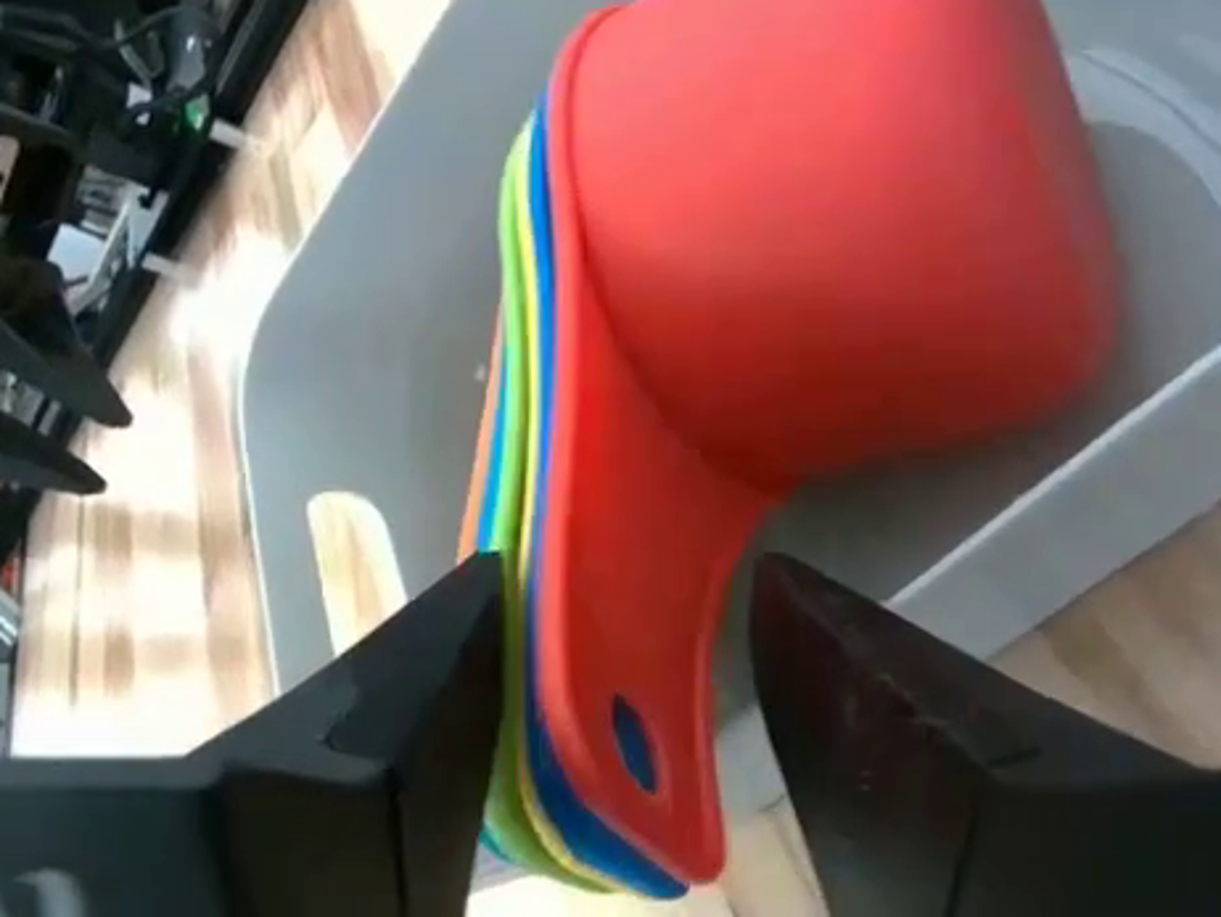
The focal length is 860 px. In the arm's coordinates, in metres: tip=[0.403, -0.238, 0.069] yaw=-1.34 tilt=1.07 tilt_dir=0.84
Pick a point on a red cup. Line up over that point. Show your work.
Red cup: at (833, 257)
Going straight down, the gripper lands at: (632, 592)
Gap right in the picture ≈ 0.035 m
Gap up in the picture ≈ 0.032 m
Picture right, in the arm's axes = (cos(yaw), sin(yaw)) = (cos(-1.34), sin(-1.34)) = (0.229, -0.973)
Picture up, in the arm's axes = (-sin(yaw), cos(yaw)) = (0.973, 0.229)
Move = gap right × picture right + gap up × picture up = 0.035 × (0.229, -0.973) + 0.032 × (0.973, 0.229) = (0.039, -0.027) m
Target = tip + move = (0.403, -0.238) + (0.039, -0.027) = (0.442, -0.265) m
Distance to move = √(0.039² + (-0.027)²) = 0.047 m
Already lined up (within 0.02 m)? 0.047 ≥ 0.02, so no
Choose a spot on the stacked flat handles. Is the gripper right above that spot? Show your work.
Stacked flat handles: at (627, 733)
Going straight down, the gripper lands at: (632, 592)
Gap right in the picture ≈ 0.004 m
Gap up in the picture ≈ -0.018 m
Picture right, in the arm's axes = (cos(yaw), sin(yaw)) = (cos(-1.34), sin(-1.34)) = (0.229, -0.973)
Picture up, in the arm's axes = (-sin(yaw), cos(yaw)) = (0.973, 0.229)
Move = gap right × picture right + gap up × picture up = 0.004 × (0.229, -0.973) + (-0.018) × (0.973, 0.229) = (-0.017, -0.008) m
Target = tip + move = (0.403, -0.238) + (-0.017, -0.008) = (0.386, -0.246) m
Distance to move = √((-0.017)² + (-0.008)²) = 0.019 m
Lined up (within 0.02 m)? 0.019 < 0.02, so yes
